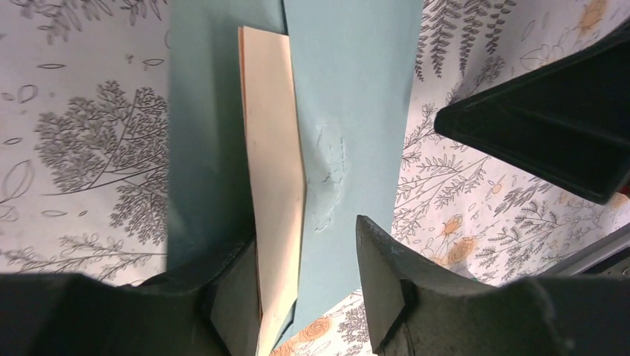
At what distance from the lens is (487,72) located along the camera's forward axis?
0.203 m

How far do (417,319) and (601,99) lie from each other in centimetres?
13.3

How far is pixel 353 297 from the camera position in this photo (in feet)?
0.864

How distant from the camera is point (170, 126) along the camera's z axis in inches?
5.91

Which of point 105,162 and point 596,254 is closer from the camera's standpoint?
point 105,162

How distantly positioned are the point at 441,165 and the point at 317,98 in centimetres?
11.3

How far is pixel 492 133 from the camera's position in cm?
15.4

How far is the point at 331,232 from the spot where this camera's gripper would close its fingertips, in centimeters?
6.6

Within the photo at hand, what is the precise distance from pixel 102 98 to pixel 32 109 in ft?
0.085

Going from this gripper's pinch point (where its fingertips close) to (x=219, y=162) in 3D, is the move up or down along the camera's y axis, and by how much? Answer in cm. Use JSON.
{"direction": "up", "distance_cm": 2.9}

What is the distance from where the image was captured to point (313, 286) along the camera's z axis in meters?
0.229

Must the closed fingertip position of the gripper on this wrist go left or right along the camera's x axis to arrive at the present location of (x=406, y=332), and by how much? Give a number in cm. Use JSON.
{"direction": "right", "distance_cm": 2.2}

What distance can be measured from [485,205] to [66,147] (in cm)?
28.5

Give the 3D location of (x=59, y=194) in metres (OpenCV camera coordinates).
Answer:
(-0.120, 0.006, 0.148)

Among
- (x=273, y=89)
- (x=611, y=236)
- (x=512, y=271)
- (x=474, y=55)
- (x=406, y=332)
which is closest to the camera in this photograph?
(x=406, y=332)

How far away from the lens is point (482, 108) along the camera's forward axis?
0.155 metres

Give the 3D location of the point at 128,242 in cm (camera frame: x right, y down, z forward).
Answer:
(-10.1, 3.3, 17.1)

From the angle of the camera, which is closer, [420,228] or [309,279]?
[309,279]

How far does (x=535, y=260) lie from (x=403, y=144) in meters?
0.259

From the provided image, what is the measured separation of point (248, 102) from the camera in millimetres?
133

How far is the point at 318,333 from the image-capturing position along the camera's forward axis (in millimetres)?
270

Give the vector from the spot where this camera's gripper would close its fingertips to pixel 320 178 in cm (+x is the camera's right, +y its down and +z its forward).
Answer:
(0.5, -2.0, 3.7)

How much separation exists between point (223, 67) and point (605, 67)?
159 mm

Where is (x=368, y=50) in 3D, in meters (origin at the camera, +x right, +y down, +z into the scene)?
(0.027, -0.068, 0.165)

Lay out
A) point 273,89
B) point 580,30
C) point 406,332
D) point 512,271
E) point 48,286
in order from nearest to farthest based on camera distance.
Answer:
1. point 48,286
2. point 406,332
3. point 273,89
4. point 580,30
5. point 512,271

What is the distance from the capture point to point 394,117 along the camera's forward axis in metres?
0.192

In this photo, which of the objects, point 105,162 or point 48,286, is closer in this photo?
point 48,286
